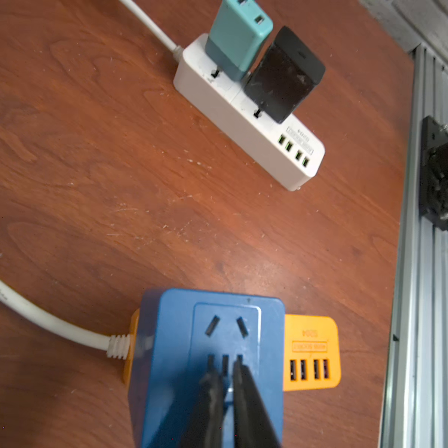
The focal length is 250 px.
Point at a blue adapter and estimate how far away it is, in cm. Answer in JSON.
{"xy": [174, 350], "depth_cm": 8.5}
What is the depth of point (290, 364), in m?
0.179
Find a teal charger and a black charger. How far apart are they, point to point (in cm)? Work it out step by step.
Teal charger: at (236, 35), depth ~ 19.6 cm
Black charger: at (284, 73), depth ~ 19.9 cm
Offset in the image plane ~ 4.6 cm
Depth offset = 19.9 - 19.6 = 0.3 cm
Total distance = sqrt(offset in the image plane**2 + depth offset**2) = sqrt(4.6**2 + 0.3**2) = 4.6 cm
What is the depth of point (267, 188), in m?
0.245
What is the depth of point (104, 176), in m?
0.182
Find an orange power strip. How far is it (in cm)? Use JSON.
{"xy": [310, 338], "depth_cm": 19.0}
